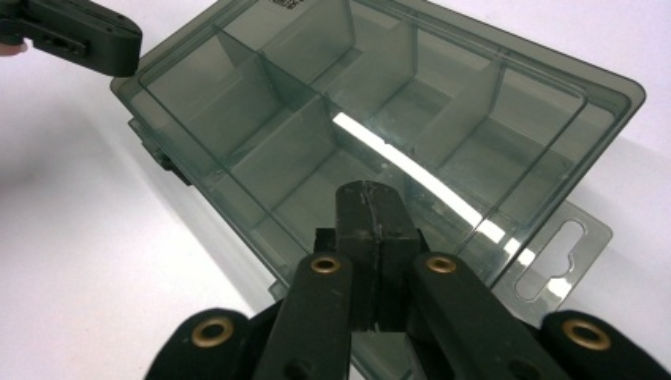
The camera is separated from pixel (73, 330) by 0.17 metres.
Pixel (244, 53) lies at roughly 0.19 metres from the camera.
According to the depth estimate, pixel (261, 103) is 0.19 metres from the camera.
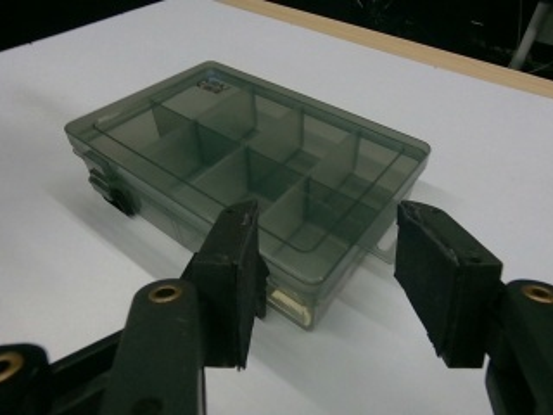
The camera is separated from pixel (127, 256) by 0.24 metres.
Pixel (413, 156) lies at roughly 0.24 metres from the camera.
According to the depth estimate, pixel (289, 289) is 0.17 metres from the camera.
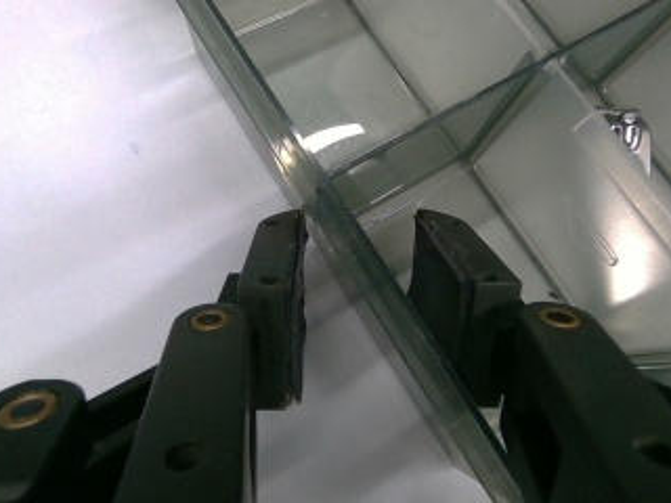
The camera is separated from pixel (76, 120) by 0.12 metres.
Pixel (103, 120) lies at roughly 0.12 metres from the camera.
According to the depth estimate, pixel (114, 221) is 0.11 metres from the camera.
